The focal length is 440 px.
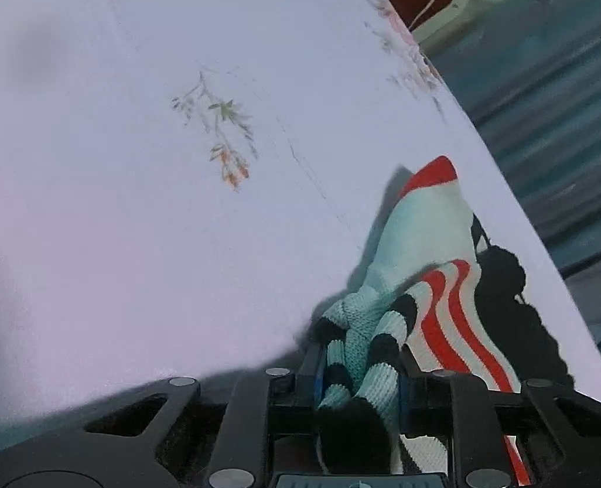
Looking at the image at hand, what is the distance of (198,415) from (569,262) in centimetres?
164.3

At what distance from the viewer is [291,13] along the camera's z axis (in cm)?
26.5

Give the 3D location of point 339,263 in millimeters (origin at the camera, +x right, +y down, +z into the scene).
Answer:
(16, 8, 182)

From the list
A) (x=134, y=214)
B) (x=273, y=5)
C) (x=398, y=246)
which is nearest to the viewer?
(x=134, y=214)

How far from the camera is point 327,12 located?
0.314m

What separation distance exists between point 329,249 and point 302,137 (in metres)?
0.060

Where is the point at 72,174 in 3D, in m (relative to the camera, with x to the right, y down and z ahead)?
(-0.068, -0.020, 0.115)

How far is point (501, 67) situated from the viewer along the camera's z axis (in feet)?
4.386

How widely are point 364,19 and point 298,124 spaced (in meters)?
0.240

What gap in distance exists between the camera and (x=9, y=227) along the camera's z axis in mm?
96

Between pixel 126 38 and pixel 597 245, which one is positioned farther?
pixel 597 245

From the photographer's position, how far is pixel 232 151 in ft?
0.544

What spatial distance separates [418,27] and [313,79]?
58.28 inches

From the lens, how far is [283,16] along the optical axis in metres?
0.255

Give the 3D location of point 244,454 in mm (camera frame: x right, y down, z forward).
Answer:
(-11, 36, 69)

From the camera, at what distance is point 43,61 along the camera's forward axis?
116 millimetres

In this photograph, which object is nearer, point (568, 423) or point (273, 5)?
point (568, 423)

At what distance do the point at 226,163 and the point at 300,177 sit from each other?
0.040 metres

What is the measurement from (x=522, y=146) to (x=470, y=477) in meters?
1.584

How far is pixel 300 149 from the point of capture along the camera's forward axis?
0.655ft

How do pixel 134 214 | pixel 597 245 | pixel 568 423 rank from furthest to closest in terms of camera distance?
pixel 597 245, pixel 134 214, pixel 568 423

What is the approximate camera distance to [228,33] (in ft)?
0.661

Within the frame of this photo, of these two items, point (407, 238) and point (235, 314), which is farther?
point (407, 238)
